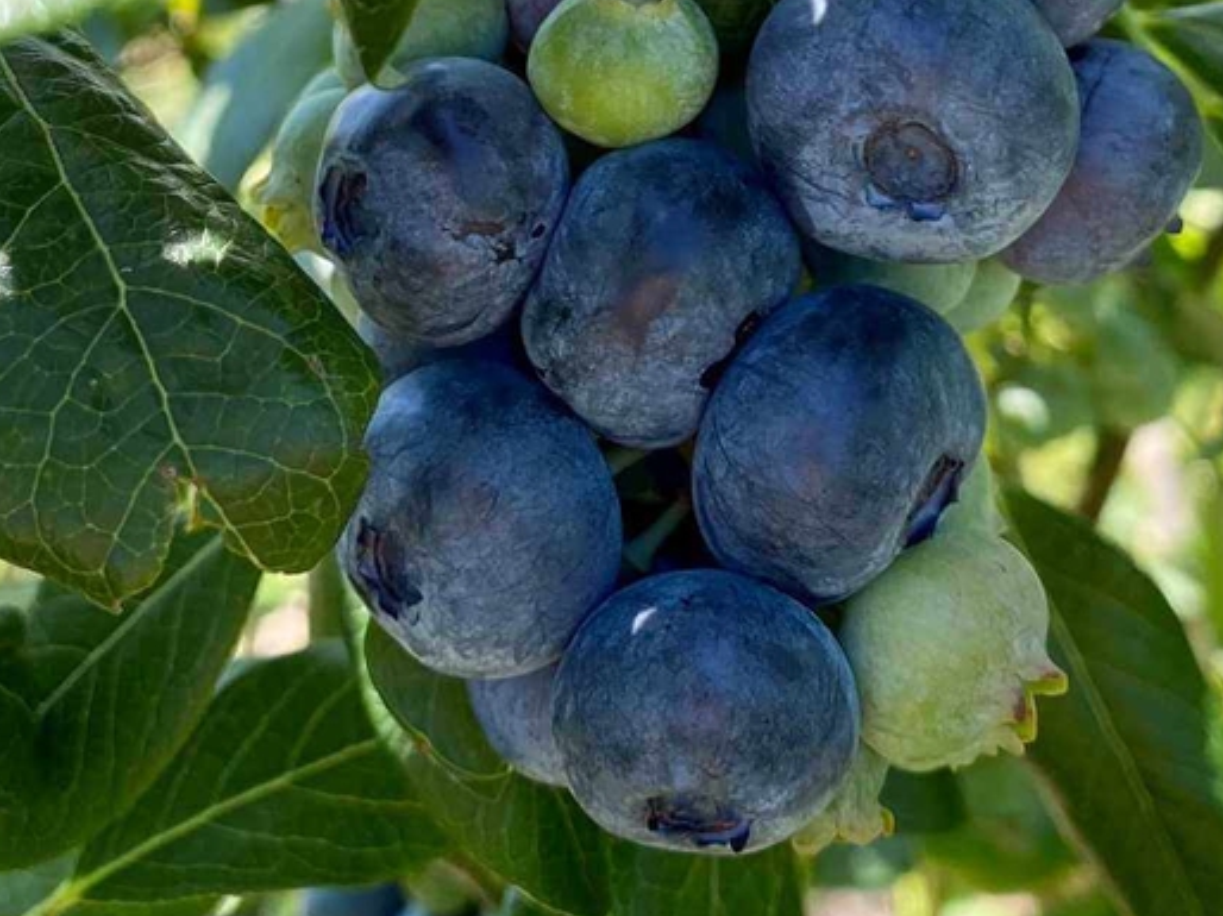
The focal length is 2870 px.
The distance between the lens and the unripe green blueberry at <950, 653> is 15 centimetres.
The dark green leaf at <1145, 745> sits 19 centimetres from the camera.
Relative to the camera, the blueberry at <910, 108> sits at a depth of 14 centimetres.
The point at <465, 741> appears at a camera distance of 15 centimetres.
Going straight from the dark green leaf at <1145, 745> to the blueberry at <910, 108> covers 7 centimetres.
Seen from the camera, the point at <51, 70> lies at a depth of 15 centimetres.
